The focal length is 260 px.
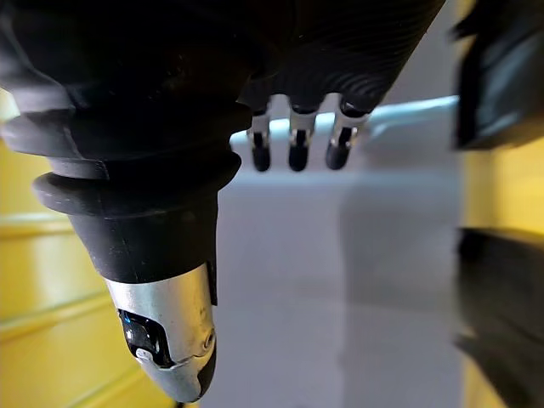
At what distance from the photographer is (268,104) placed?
0.116m

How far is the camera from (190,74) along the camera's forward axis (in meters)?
0.054

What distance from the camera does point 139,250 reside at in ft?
0.213

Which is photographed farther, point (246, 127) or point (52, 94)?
point (246, 127)

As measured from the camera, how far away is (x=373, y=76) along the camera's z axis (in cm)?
8.4

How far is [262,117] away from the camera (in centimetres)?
13.2

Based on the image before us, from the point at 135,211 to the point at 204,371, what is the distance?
6.4 cm

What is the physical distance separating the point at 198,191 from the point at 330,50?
0.055 meters

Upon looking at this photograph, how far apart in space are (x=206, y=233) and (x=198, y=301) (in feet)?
0.071

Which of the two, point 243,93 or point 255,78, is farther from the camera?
point 243,93

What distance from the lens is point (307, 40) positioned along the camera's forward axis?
0.230ft

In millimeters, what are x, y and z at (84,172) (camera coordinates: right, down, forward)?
(-40, -9, 57)

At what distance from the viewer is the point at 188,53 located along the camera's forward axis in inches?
2.02

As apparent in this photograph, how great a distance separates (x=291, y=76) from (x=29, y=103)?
70 mm

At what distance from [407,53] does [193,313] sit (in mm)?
100

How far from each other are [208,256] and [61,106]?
1.91 inches

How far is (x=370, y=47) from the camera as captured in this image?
73 mm

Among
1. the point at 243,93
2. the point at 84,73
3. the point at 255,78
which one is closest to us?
the point at 84,73

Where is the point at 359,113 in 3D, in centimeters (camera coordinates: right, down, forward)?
(4.1, -4.4, 11.2)

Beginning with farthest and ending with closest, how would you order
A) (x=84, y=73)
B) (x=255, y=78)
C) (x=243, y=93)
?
1. (x=243, y=93)
2. (x=255, y=78)
3. (x=84, y=73)

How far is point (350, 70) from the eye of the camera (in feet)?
0.269

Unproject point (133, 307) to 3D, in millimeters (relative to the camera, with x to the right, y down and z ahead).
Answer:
(-37, 26, 72)
